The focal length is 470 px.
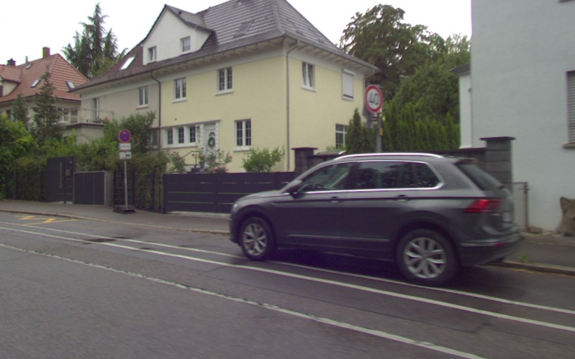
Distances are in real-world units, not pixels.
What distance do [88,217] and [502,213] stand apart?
12258 mm

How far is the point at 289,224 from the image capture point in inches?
278

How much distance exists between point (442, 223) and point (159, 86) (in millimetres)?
24515

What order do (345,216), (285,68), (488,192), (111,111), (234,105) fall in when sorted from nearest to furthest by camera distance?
(488,192) < (345,216) < (285,68) < (234,105) < (111,111)

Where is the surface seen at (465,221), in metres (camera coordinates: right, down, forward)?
(2.09, 0.48, 5.74)

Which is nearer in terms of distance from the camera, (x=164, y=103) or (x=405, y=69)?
(x=164, y=103)

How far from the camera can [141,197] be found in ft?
50.9

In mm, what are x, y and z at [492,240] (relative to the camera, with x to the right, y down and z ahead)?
(2380, 683, 5679)

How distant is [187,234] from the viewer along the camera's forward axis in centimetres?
1087

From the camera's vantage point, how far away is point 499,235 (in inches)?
222

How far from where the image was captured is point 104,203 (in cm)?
1626

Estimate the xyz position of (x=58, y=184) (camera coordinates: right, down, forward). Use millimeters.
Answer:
(-9120, 190, 17958)

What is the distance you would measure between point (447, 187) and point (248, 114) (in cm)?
1814

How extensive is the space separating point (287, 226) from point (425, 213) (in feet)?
6.77

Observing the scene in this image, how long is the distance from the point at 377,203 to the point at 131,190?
11520mm

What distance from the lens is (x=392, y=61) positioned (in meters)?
62.3

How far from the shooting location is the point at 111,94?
30.7 metres

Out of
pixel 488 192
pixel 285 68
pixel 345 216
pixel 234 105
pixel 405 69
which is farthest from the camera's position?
pixel 405 69

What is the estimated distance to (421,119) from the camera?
61.4 ft

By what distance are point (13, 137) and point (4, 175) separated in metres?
2.41

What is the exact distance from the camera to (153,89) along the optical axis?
2795 cm

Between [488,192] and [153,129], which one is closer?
[488,192]
